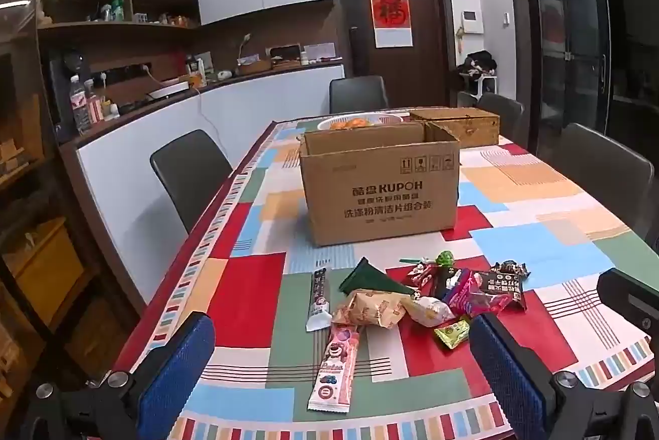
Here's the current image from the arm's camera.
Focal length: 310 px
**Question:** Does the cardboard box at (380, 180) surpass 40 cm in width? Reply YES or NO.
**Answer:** NO

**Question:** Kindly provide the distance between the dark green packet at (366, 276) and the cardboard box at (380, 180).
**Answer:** 13.6 cm

